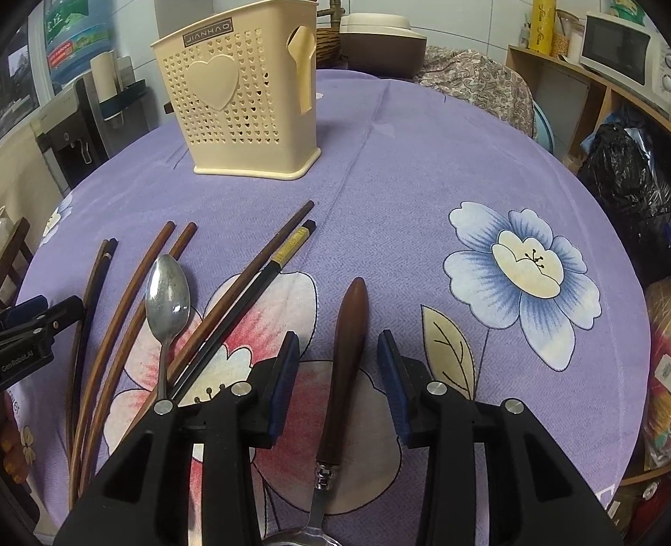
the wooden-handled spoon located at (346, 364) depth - 12.0 cm
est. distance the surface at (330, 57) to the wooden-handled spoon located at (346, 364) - 86.4 cm
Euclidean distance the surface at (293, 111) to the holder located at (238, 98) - 4.7 cm
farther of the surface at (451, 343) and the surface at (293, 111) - The surface at (293, 111)
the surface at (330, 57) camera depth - 62.3 cm
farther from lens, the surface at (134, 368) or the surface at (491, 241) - The surface at (491, 241)
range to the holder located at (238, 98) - 16.7 cm
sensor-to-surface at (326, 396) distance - 11.3 cm
